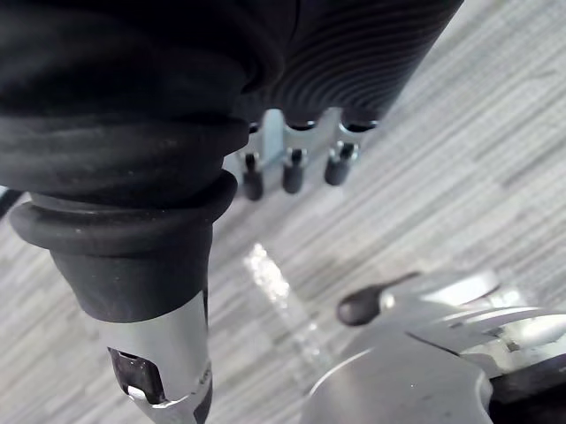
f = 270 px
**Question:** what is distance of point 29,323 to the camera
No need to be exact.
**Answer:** Estimated at 88 centimetres.

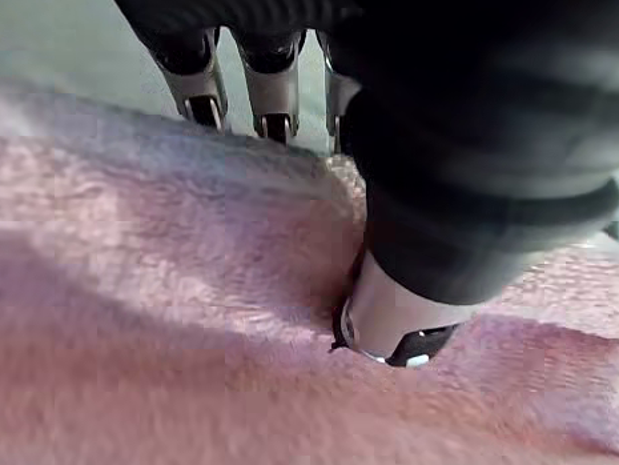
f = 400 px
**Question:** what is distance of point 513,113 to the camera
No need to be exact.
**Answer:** Estimated at 6 centimetres.

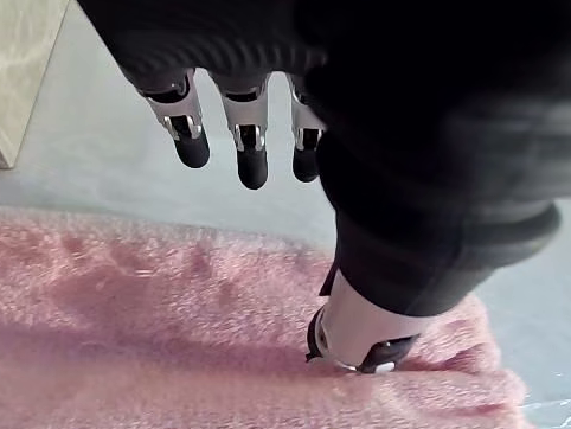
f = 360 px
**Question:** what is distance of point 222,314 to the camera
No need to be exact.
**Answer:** Estimated at 17 centimetres.

